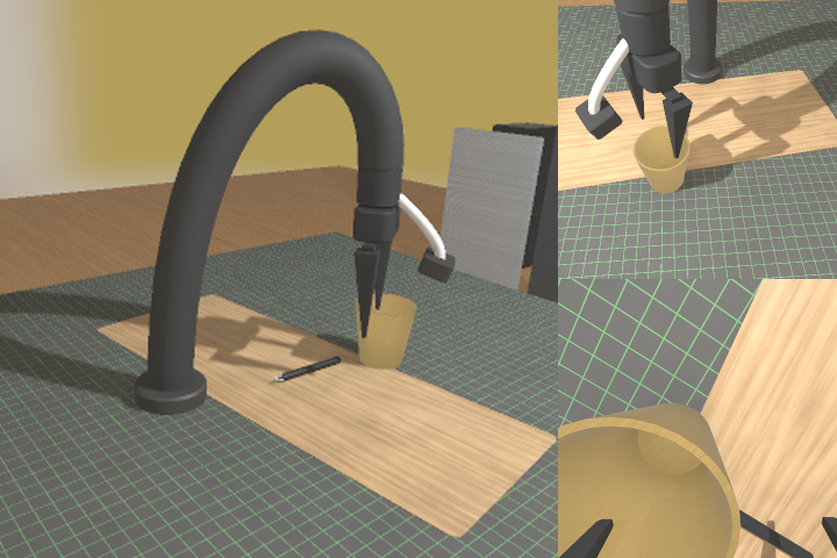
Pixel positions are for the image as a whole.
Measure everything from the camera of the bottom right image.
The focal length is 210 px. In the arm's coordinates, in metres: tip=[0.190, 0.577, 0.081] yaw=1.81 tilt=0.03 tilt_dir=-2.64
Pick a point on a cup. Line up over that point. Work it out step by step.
Cup: pixel (635, 486)
Going straight down, the gripper lands at: (717, 515)
Offset right in the picture ≈ -0.055 m
Offset up in the picture ≈ -0.008 m, after correcting for the viewing angle (in raw pixels, the point is above the landing spot)
Picture right, in the arm's axes = (cos(yaw), sin(yaw)) = (cos(1.81), sin(1.81)) = (-0.237, 0.972)
Picture up, in the arm's axes = (-sin(yaw), cos(yaw)) = (-0.972, -0.237)
Move = offset right · picture right + offset up · picture up = -0.055 · (-0.237, 0.972) + (-0.008) · (-0.972, -0.237) = (0.021, -0.052) m
Target = tip + move = (0.190, 0.577) + (0.021, -0.052) = (0.211, 0.525) m
Length of the move = √(0.021² + (-0.052)²) = 0.056 m
Lined up to begin with (within 0.02 m)? 0.056 ≥ 0.02, so no
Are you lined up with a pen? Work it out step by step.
Pen: pixel (772, 537)
Going straight down, the gripper lands at: (717, 515)
Offset right in the picture ≈ 0.045 m
Offset up in the picture ≈ -0.069 m
Picture right, in the arm's axes = (cos(yaw), sin(yaw)) = (cos(1.81), sin(1.81)) = (-0.237, 0.972)
Picture up, in the arm's axes = (-sin(yaw), cos(yaw)) = (-0.972, -0.237)
Move = offset right · picture right + offset up · picture up = 0.045 · (-0.237, 0.972) + (-0.069) · (-0.972, -0.237) = (0.056, 0.060) m
Target = tip + move = (0.190, 0.577) + (0.056, 0.060) = (0.246, 0.637) m
Length of the move = √(0.056² + 0.060²) = 0.082 m
Lined up (within 0.02 m)? 0.082 ≥ 0.02, so no
